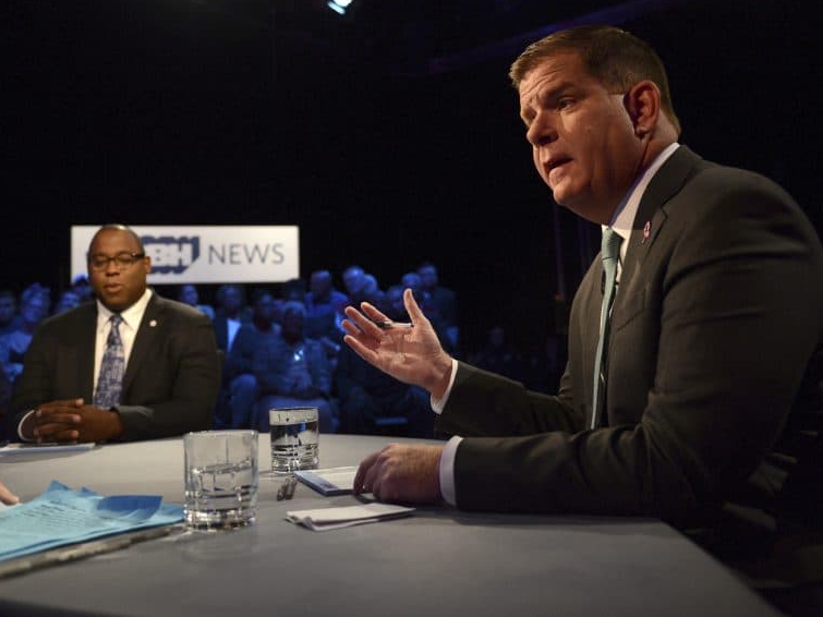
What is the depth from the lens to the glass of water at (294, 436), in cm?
145.2
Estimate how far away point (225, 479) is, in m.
0.994
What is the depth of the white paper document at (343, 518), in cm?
97.3
